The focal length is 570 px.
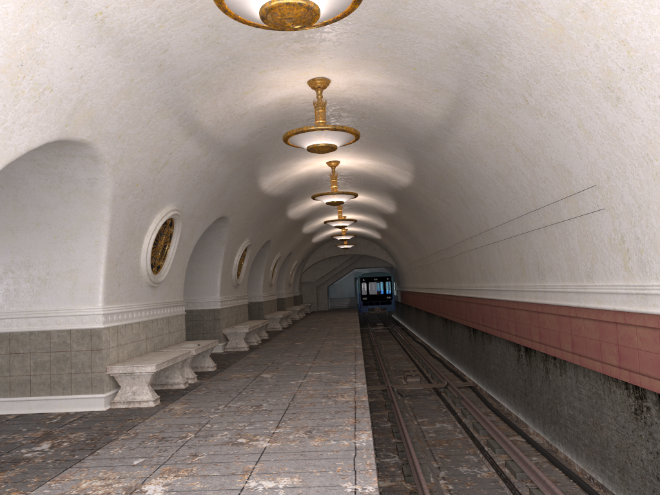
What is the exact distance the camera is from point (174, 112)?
6.59 meters

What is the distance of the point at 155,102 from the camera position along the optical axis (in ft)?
20.0

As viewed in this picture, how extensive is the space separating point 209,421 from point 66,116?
328 centimetres

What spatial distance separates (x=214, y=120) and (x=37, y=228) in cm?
254

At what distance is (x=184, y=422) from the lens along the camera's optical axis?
5938 mm

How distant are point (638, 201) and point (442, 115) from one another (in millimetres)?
3310

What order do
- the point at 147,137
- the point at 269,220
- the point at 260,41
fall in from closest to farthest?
the point at 260,41
the point at 147,137
the point at 269,220

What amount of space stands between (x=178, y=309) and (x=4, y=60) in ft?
20.5

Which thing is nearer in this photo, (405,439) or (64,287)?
(64,287)

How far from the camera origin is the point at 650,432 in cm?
525

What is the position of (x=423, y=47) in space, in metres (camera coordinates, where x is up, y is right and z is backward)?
(2.09, 0.97, -5.98)

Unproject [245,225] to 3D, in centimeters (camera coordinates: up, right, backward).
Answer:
(51, -200, -1347)

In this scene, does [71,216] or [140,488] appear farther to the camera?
[71,216]

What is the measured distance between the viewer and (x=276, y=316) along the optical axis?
743 inches

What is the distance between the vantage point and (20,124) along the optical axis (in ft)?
15.0

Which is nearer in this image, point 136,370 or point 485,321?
point 136,370

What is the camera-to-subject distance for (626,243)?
205 inches

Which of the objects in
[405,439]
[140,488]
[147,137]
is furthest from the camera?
[405,439]

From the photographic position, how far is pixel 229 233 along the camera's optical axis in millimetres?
12509

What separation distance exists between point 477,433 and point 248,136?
578 centimetres

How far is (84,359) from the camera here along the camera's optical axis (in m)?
6.84

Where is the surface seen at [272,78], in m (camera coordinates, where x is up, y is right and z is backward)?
(2.10, -0.71, -7.08)

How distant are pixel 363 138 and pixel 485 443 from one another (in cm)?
543
